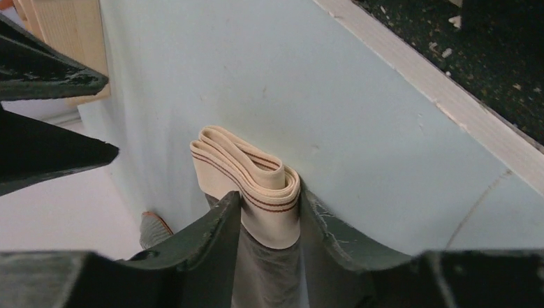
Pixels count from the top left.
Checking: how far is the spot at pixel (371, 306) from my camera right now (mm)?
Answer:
52 millimetres
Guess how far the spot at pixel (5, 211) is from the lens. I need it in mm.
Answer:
667 millimetres
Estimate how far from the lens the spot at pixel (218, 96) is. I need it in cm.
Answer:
18.5 centimetres
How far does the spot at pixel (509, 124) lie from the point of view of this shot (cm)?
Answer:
8.4 centimetres
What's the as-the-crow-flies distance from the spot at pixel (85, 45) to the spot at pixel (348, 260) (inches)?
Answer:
14.7 inches
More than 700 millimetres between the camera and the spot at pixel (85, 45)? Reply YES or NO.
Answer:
NO
